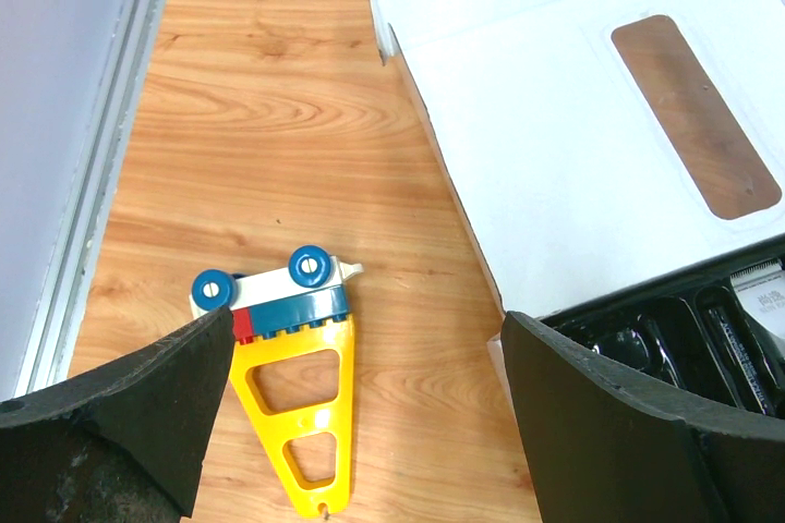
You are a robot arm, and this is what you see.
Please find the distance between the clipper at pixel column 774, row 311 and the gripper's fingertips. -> 280 mm
